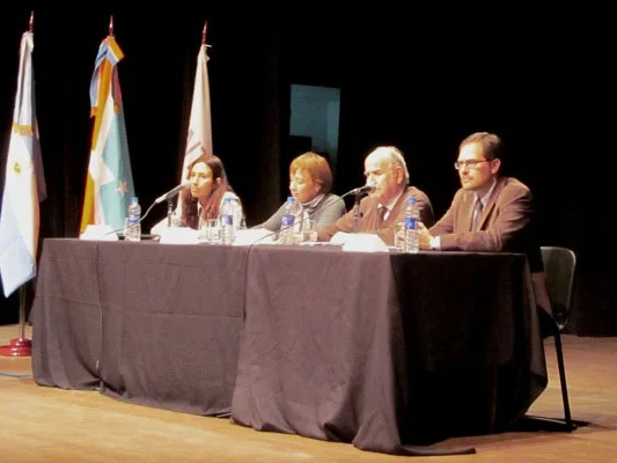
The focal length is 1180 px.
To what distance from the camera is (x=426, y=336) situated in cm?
367

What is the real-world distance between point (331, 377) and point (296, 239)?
870mm

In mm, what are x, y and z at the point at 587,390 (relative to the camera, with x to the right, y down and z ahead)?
(1223, 698, 5202)

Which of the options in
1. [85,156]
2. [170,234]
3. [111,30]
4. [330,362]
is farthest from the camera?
[85,156]

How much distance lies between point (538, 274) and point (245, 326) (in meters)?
1.03

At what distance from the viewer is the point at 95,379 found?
4.91m

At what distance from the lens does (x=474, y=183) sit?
4232mm

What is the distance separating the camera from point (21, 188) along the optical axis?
252 inches

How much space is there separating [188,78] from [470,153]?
3.67m

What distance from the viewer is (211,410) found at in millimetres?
4251

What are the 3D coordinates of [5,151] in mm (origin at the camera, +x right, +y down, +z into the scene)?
(-2002, -531, 7796)

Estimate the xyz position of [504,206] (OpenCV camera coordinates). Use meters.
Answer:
(0.69, -0.09, 4.15)

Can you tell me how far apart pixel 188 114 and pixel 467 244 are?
382 cm

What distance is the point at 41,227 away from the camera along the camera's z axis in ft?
26.2

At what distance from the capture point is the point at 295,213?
4933mm

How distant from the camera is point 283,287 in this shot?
3912 mm

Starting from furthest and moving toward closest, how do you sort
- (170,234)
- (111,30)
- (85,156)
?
(85,156), (111,30), (170,234)

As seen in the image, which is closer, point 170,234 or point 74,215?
point 170,234

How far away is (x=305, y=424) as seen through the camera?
12.5 feet

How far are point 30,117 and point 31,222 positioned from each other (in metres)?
0.58

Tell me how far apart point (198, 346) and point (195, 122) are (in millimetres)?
2645

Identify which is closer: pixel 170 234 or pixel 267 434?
pixel 267 434
